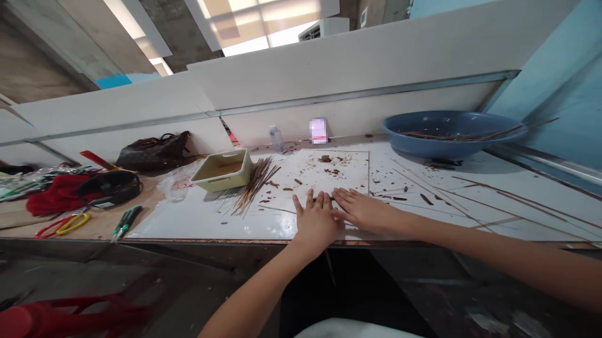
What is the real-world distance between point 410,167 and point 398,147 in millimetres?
140

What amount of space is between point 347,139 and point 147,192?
42.24 inches

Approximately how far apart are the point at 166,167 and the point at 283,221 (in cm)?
82.9

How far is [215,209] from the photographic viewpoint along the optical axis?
0.488m

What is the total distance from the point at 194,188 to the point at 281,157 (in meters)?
0.420

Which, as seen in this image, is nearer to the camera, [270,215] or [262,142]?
[270,215]

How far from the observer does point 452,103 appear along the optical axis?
605 millimetres

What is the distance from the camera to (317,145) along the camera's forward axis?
0.797m

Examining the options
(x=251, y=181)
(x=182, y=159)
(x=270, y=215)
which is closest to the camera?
(x=270, y=215)

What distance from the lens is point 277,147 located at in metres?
0.772

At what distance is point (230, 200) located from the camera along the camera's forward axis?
0.505 meters

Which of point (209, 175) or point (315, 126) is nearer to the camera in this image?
point (209, 175)

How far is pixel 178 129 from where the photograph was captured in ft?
2.891

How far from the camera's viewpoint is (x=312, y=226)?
296mm

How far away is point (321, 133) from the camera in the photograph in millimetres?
758

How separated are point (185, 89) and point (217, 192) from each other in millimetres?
655

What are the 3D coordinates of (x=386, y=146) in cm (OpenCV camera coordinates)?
(41.6, -14.1, 68.2)

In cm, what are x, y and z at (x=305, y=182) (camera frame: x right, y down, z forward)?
(2.9, 6.6, 51.6)

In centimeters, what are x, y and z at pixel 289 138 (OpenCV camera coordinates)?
(-4.8, -23.7, 85.0)

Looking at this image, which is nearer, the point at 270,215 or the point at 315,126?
the point at 270,215

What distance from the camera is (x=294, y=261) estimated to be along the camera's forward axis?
0.250m

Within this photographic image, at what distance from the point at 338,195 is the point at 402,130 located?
0.565 metres

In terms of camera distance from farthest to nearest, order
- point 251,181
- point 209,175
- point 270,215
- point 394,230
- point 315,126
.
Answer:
point 315,126 > point 209,175 > point 251,181 > point 270,215 > point 394,230
